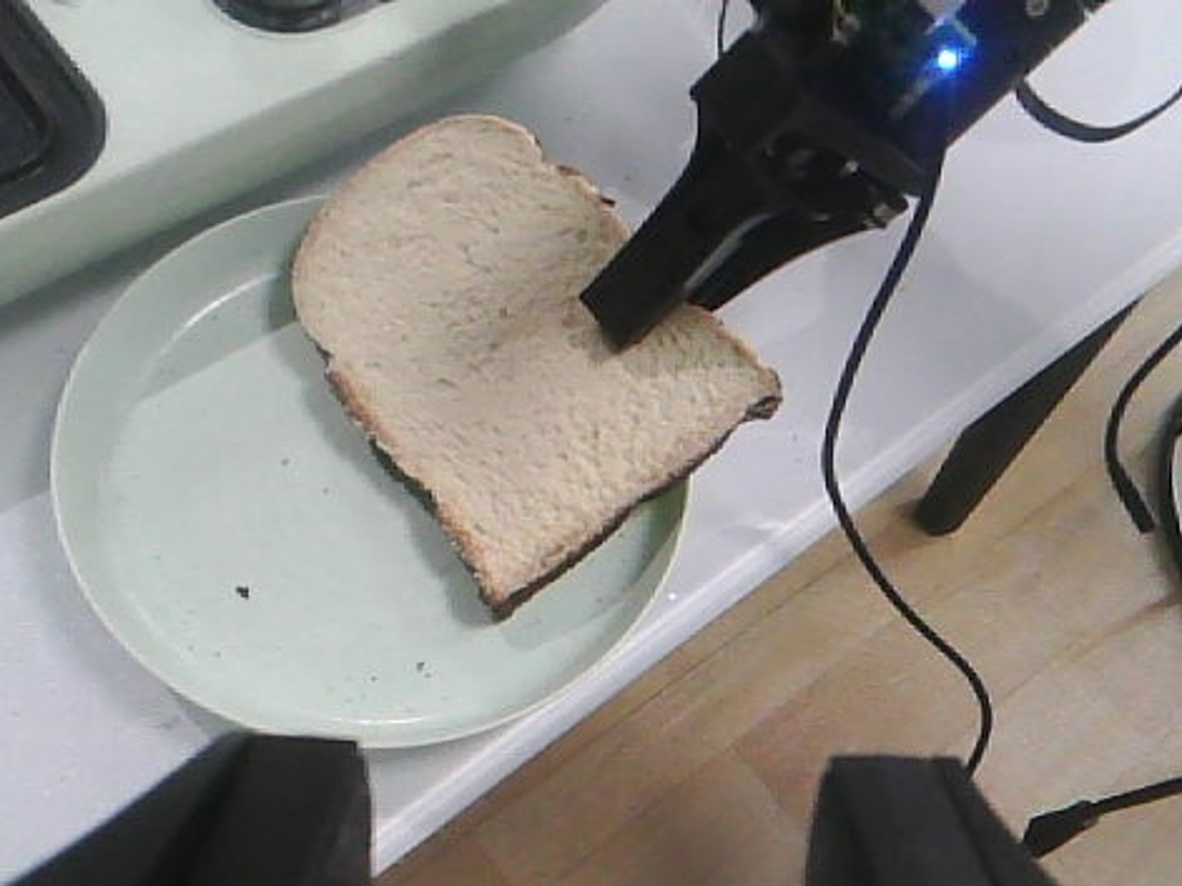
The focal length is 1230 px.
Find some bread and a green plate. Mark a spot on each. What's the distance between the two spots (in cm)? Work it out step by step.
Bread: pixel (442, 264), depth ≈ 37.7 cm
Green plate: pixel (254, 558), depth ≈ 36.0 cm
Difference across the image ≈ 10.4 cm
Depth difference = 37.7 - 36.0 = 1.7 cm
Straight-line distance = √(difference across the image² + depth difference²) = √(10.4² + 1.7²) = 10.5 cm
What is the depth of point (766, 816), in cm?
115.0
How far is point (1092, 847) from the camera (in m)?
1.193
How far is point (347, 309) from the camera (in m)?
0.379
